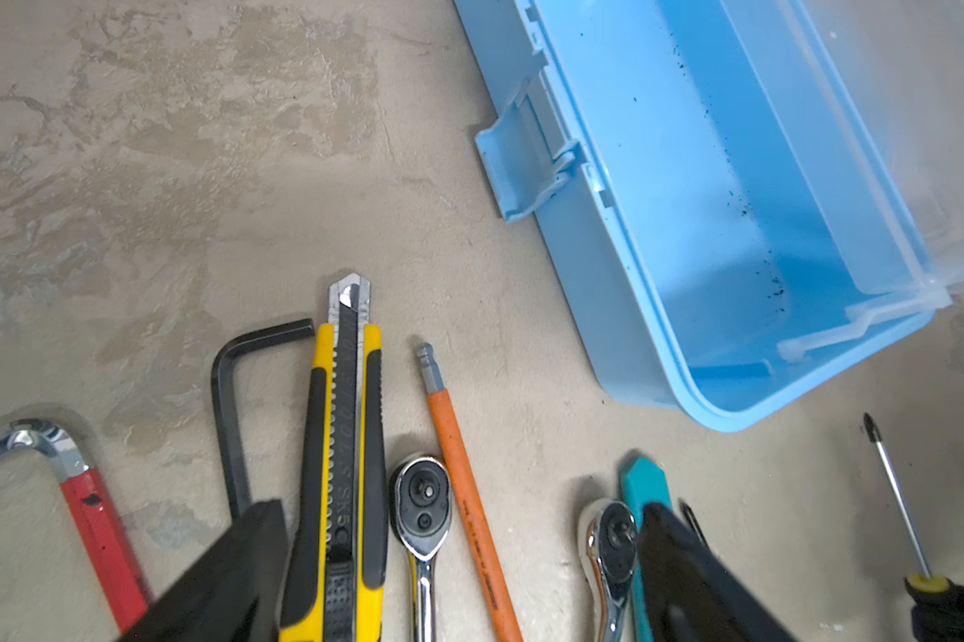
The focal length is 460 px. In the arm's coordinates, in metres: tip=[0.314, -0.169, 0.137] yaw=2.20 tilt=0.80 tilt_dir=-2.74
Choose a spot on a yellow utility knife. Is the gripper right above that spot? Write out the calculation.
Yellow utility knife: at (342, 474)
Where the gripper would land: (396, 476)
Error right in the image ≈ -0.022 m
Error up in the image ≈ 0.001 m
Image right, in the arm's axes = (cos(yaw), sin(yaw)) = (cos(2.20), sin(2.20)) = (-0.589, 0.808)
Image up, in the arm's axes = (-sin(yaw), cos(yaw)) = (-0.808, -0.589)
Move = error right × image right + error up × image up = -0.022 × (-0.589, 0.808) + 0.001 × (-0.808, -0.589) = (0.012, -0.018) m
New position = tip + move = (0.314, -0.169) + (0.012, -0.018) = (0.326, -0.187) m
Length of the move = √(0.012² + (-0.018)²) = 0.022 m
Lined up (within 0.02 m)? 0.022 ≥ 0.02, so no
